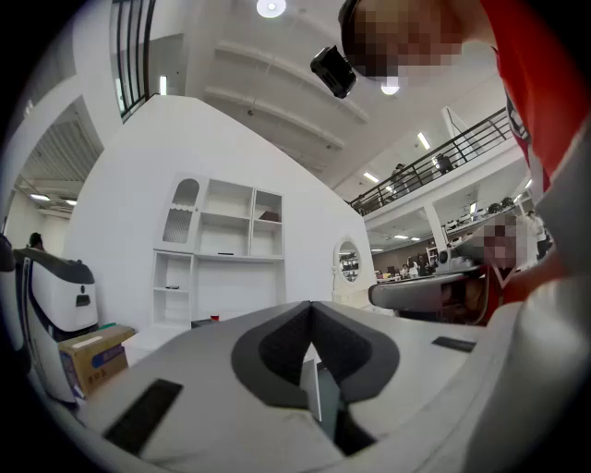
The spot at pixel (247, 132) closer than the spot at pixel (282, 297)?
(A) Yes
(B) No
(B) No
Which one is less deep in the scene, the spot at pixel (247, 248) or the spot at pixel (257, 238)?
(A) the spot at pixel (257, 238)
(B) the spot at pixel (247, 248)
(B) the spot at pixel (247, 248)
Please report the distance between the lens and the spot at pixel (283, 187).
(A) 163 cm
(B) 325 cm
(A) 163 cm
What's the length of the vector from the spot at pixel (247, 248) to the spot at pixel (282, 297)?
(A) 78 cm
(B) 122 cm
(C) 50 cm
(C) 50 cm
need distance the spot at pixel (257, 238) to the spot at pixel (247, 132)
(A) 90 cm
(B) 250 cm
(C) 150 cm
(C) 150 cm
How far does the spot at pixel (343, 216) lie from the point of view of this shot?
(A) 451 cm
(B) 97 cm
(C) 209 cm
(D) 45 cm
(C) 209 cm
